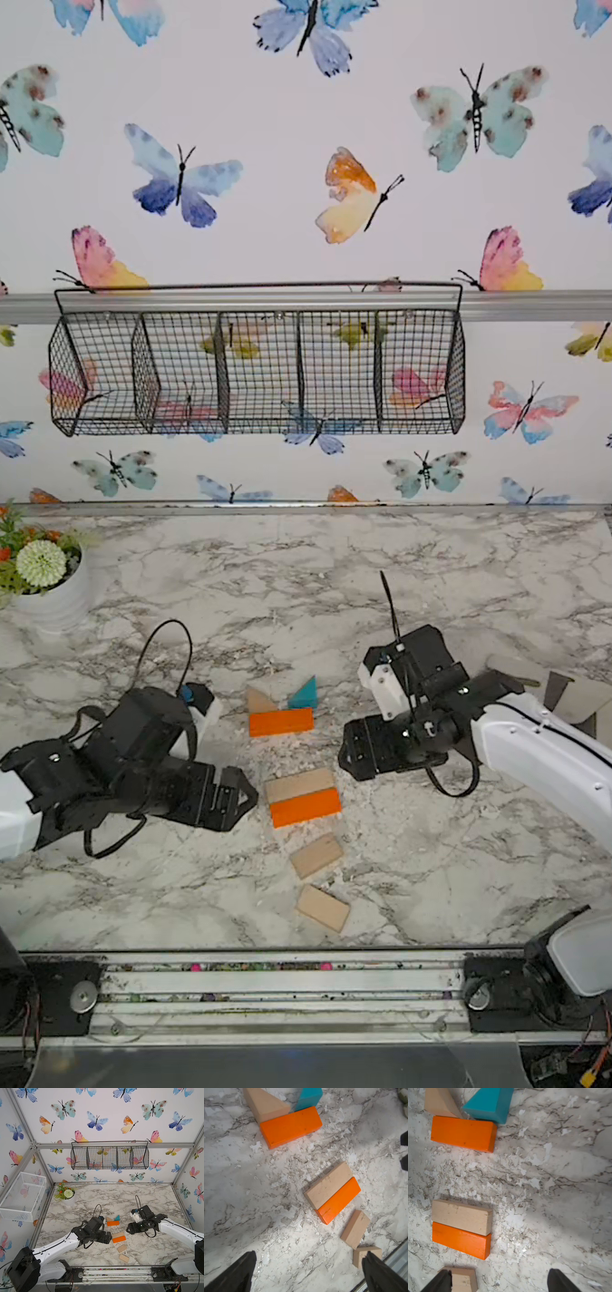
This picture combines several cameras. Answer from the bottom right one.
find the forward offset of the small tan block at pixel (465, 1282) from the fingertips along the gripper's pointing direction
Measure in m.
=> 0.056 m forward.
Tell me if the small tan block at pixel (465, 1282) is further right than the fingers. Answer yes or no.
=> No.
